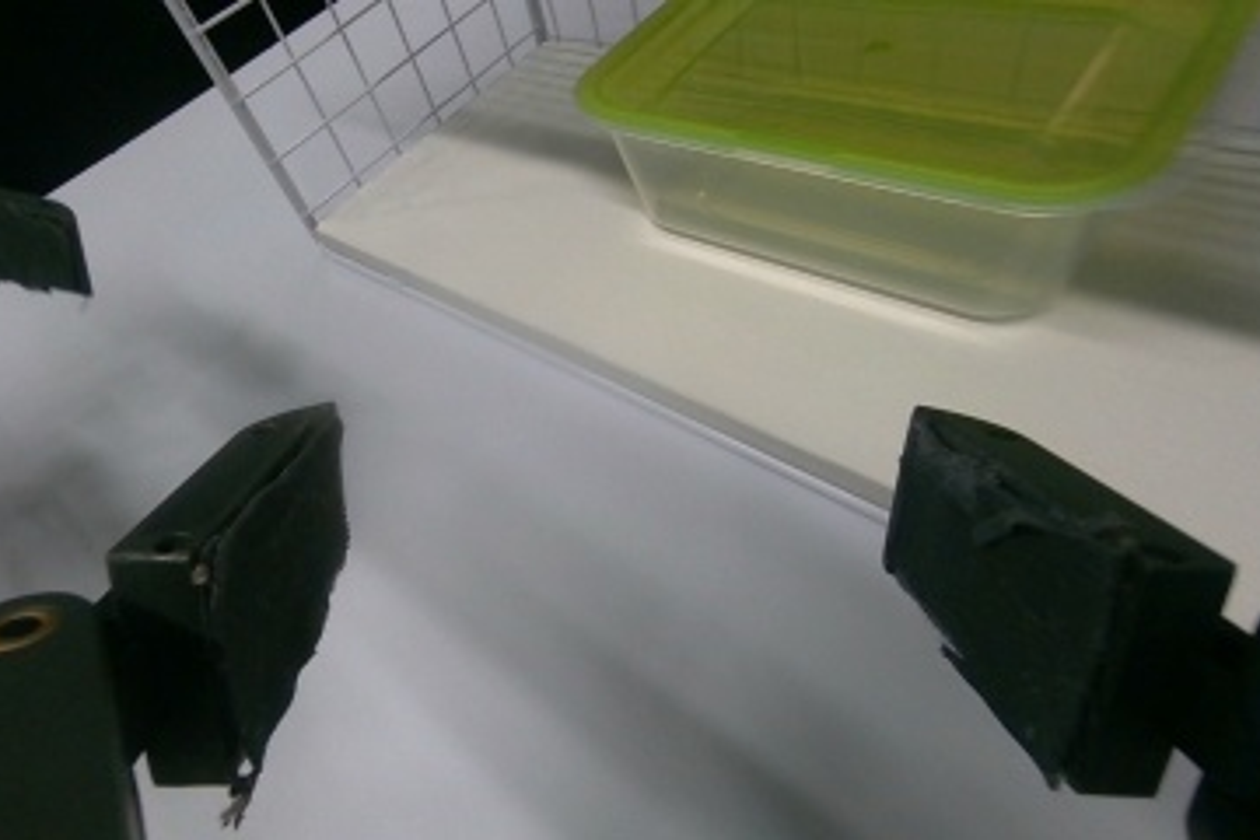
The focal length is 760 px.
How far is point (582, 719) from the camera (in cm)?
17.7
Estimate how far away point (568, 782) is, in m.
0.169
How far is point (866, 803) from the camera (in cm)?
15.2
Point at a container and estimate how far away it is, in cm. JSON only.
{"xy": [1023, 96], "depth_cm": 24.0}
